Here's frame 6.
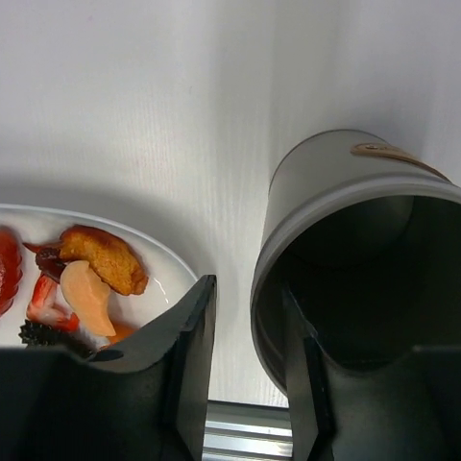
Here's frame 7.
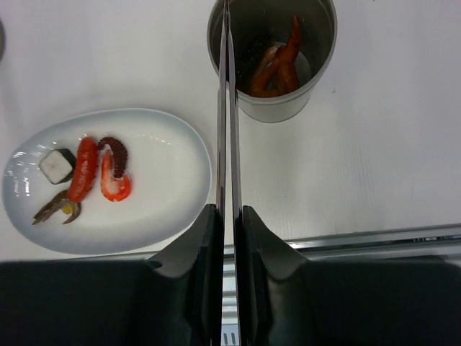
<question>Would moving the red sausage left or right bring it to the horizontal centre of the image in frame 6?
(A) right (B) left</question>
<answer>A</answer>
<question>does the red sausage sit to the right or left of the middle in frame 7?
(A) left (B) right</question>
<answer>A</answer>
